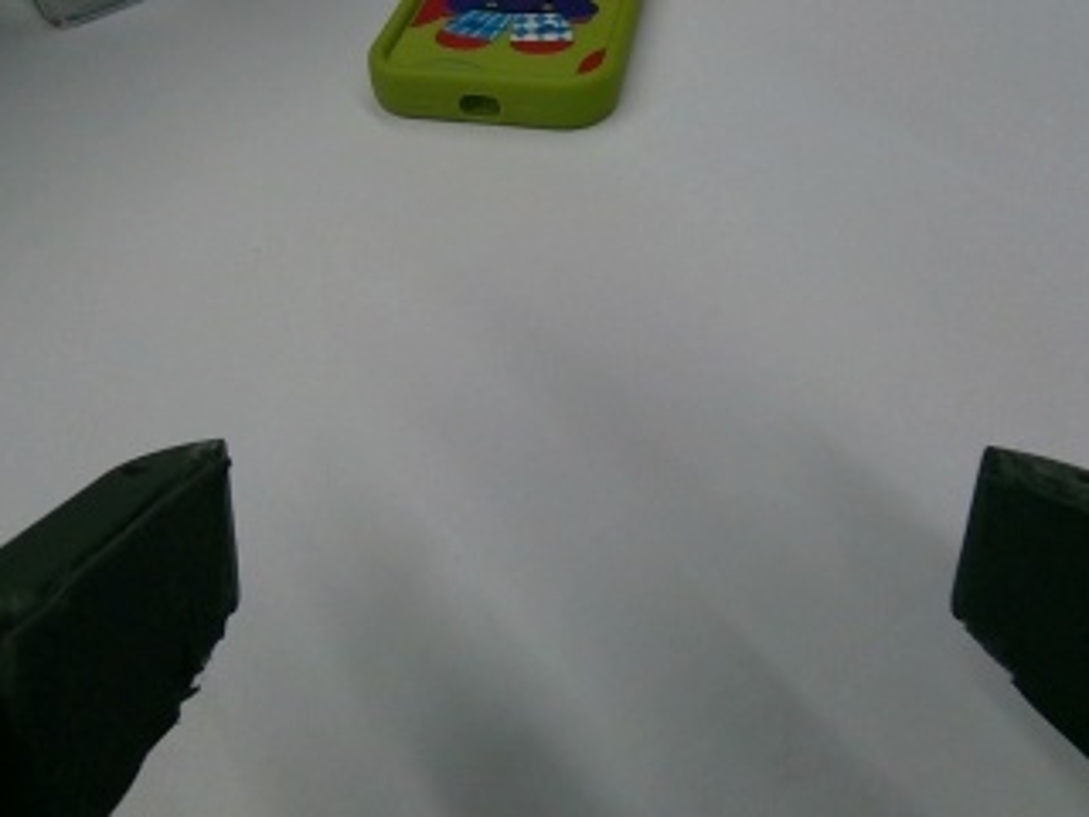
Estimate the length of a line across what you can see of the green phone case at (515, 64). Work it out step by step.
Real size ≈ 7.5 cm
Edges: (369, 64), (627, 64)
Apparent size = 627 - 369 = 258 px
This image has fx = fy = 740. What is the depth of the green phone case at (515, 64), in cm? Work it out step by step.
Depth = focal length * real size / apparent size = 740 * 7.5 / 258 = 21.5 cm
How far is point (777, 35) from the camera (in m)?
0.231
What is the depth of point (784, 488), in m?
0.143
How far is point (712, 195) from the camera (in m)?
0.191
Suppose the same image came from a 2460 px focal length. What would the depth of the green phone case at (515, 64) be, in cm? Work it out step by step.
Depth = focal length * real size / apparent size = 2460 * 7.5 / 258 = 71.5 cm
